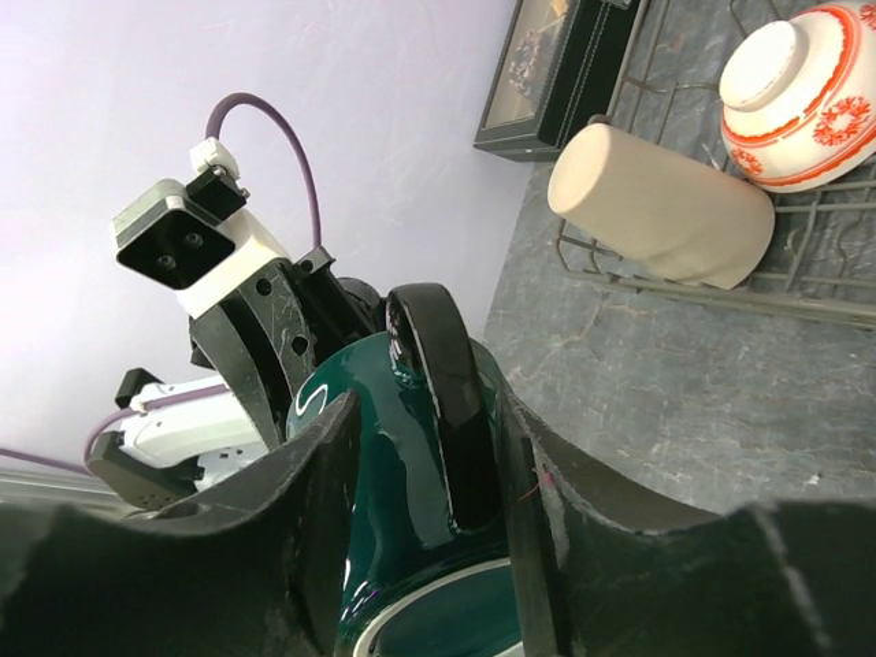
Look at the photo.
Prompt: If I'm looking through this camera, how far away is the rack at x=816, y=273?
Response: 0.323 meters

Prompt: Looking at the beige cup at x=694, y=225, how wide is it?
Response: 0.069 meters

Prompt: Distance from the beige cup at x=694, y=225 to the rack at x=816, y=273?
Response: 0.078 meters

Prompt: How long would the beige cup at x=694, y=225 be if I held it up to a ruler?
Response: 0.145 meters

